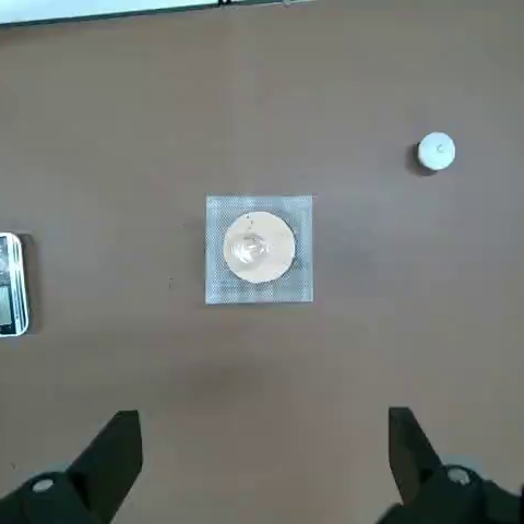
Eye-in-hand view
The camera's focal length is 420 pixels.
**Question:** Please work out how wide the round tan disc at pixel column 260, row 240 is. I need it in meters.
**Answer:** 0.081 m.

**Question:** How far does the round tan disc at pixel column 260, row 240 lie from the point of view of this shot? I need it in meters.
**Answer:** 0.491 m.

